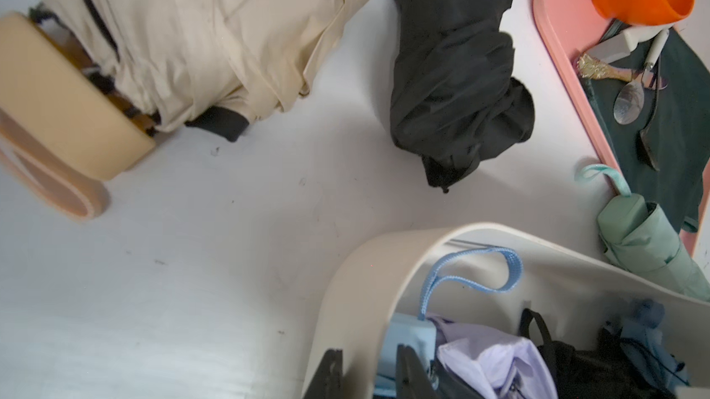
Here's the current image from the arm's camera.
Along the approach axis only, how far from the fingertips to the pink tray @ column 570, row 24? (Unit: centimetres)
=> Approx. 26.5 cm.
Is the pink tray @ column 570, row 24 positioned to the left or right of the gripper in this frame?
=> Right.
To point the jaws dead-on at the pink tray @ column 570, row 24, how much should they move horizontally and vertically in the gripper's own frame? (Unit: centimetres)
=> Right by 20.1 cm / up by 10.7 cm.
